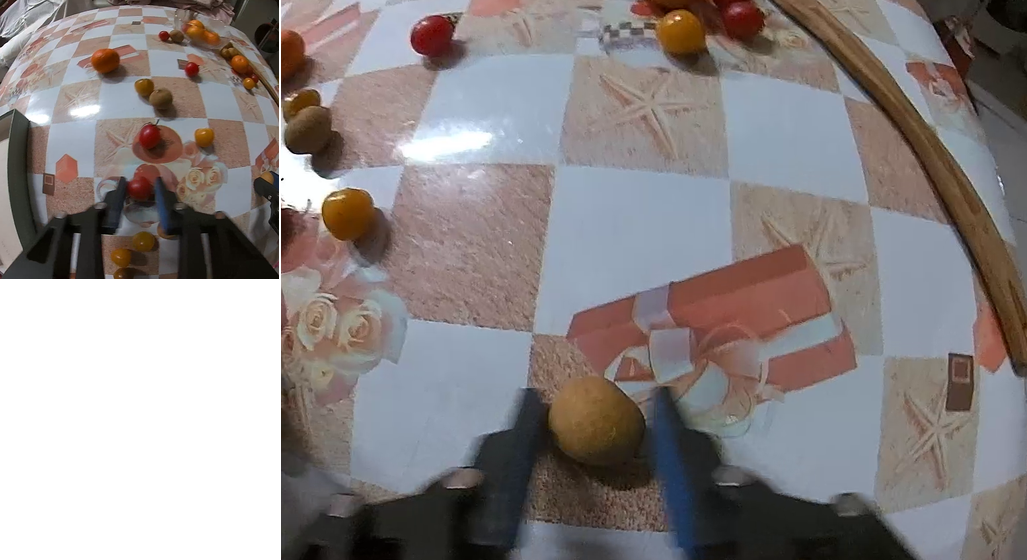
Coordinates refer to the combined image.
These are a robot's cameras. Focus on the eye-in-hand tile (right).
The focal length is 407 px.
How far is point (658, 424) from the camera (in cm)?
10.4
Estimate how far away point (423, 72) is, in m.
0.164
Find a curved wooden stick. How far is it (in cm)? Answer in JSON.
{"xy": [901, 111], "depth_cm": 14.0}
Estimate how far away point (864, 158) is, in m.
0.147
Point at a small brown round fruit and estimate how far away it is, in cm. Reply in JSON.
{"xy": [597, 421], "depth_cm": 10.4}
